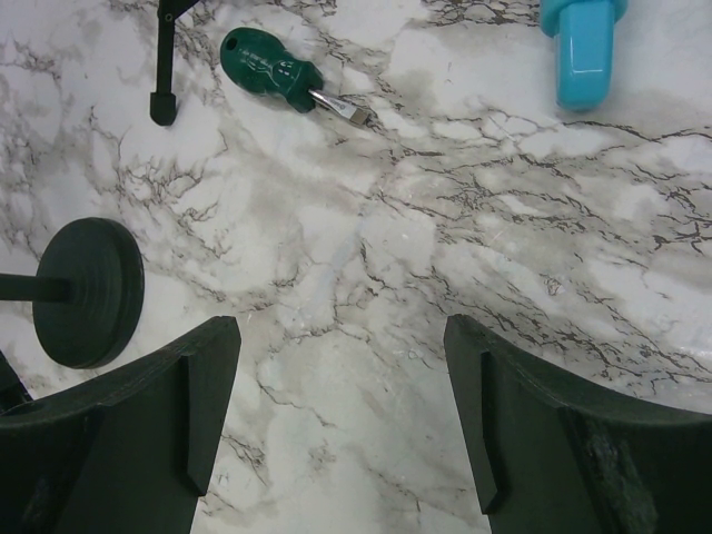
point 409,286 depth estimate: 0.213 metres
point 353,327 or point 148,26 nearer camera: Point 353,327
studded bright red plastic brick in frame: No
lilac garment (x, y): Not found
